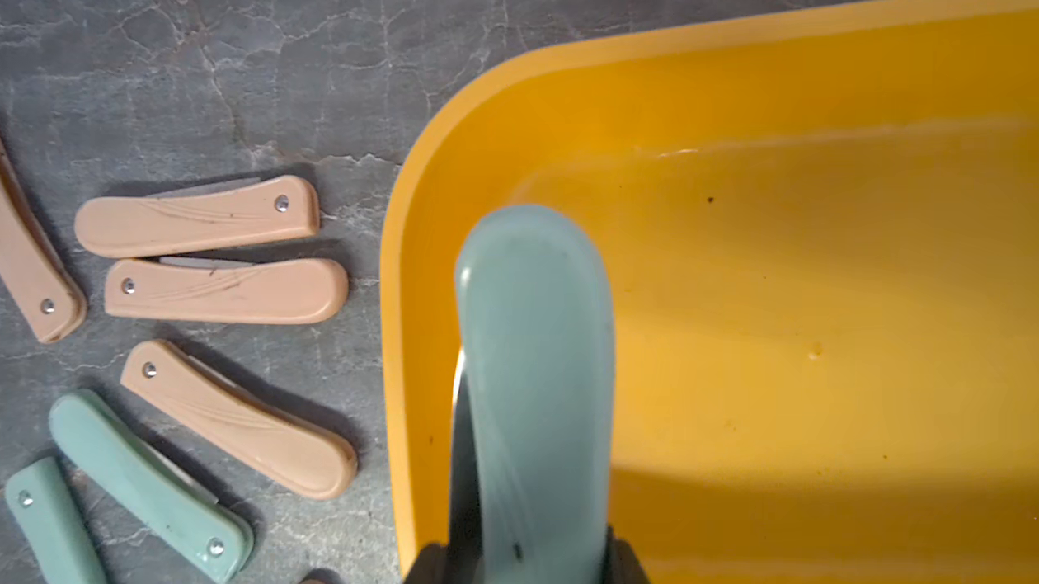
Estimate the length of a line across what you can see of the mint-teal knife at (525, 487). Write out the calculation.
True size ≈ 2.0 cm
Edge pixels: (477, 487), (608, 489)
Apparent size = √((608 − 477)² + (489 − 487)²) = 131 px
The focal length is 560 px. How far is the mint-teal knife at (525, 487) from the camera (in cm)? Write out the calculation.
Distance = focal length × true size ÷ apparent size = 560 × 2.0 ÷ 131 = 8.5 cm
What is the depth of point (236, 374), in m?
0.214
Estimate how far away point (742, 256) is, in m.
0.183
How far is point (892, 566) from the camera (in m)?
0.177
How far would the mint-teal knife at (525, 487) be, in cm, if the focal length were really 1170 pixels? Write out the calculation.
Distance = focal length × true size ÷ apparent size = 1170 × 2.0 ÷ 131 = 17.9 cm
